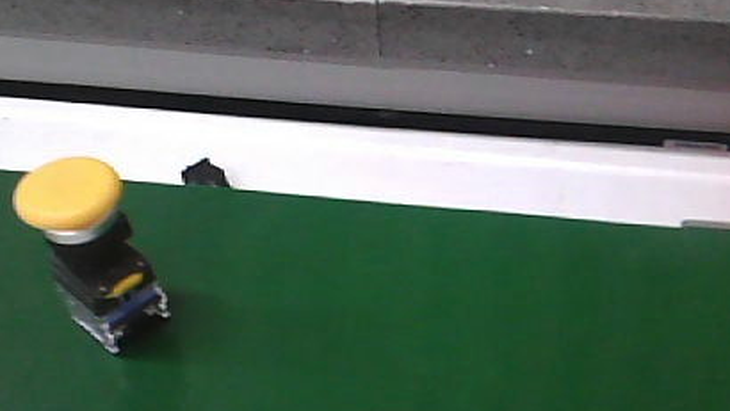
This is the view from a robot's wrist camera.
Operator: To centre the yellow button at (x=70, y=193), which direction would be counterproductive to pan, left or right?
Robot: right
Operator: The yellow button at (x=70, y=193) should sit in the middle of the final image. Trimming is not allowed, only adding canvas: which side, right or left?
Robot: left
